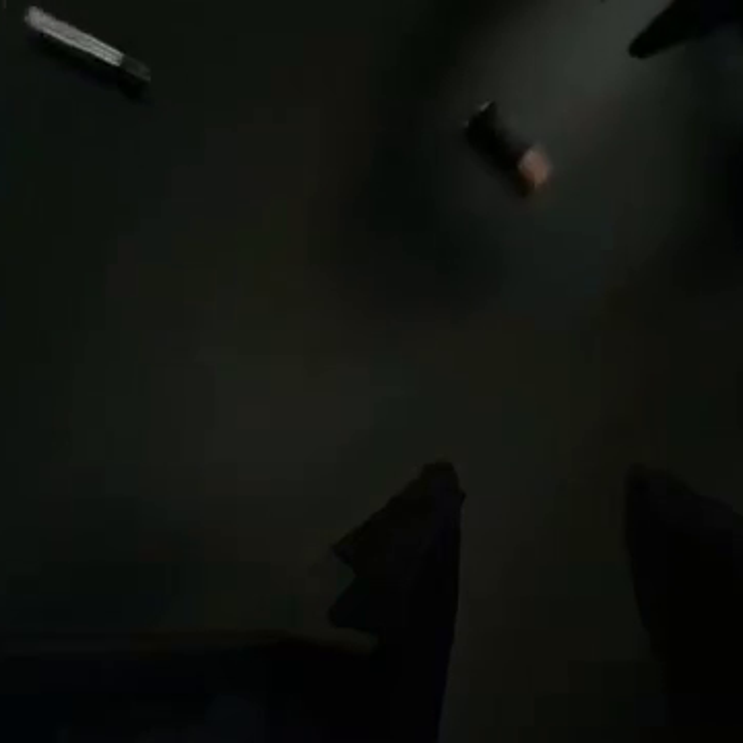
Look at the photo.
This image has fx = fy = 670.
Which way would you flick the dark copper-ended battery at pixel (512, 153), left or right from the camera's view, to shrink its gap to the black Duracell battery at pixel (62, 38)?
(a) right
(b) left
b
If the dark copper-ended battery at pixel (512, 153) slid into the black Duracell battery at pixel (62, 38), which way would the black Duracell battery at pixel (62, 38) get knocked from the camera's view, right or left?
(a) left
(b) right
a
